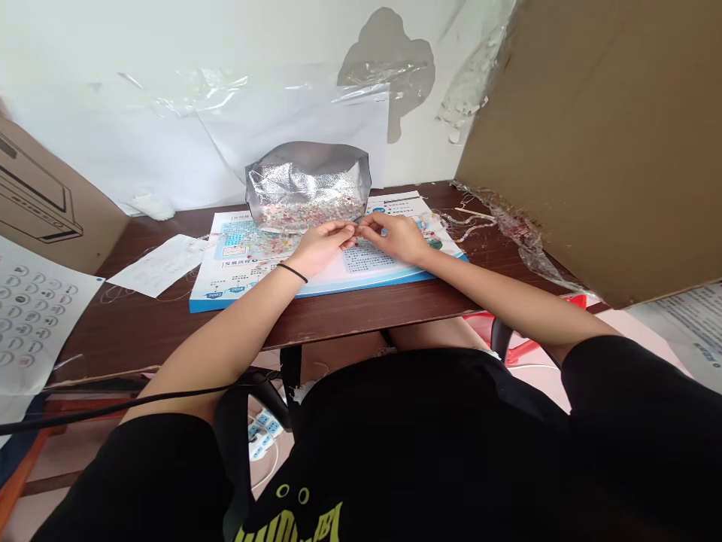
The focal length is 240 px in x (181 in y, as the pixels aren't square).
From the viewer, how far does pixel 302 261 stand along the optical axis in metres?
0.318

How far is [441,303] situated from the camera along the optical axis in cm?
33.3

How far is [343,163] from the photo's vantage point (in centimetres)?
43.0

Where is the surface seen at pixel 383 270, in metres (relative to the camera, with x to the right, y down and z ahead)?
(0.035, -0.001, 0.372)

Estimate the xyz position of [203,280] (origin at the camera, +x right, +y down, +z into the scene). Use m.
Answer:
(-0.240, 0.020, 0.369)

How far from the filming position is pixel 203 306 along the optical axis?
13.44 inches

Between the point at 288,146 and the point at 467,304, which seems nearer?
the point at 467,304

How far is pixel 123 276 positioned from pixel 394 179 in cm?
54.6

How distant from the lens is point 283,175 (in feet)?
1.386

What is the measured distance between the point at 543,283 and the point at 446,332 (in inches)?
7.88

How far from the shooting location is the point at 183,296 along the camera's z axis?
0.354m

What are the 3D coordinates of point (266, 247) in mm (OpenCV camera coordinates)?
(-161, -52, 411)

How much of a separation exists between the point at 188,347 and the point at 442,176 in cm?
60.0

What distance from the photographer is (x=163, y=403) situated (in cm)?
20.6

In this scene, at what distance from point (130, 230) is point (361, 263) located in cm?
46.1

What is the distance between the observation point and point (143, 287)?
370 millimetres

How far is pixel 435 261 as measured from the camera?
327mm

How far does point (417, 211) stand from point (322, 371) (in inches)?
17.36

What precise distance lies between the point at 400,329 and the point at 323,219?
344 mm
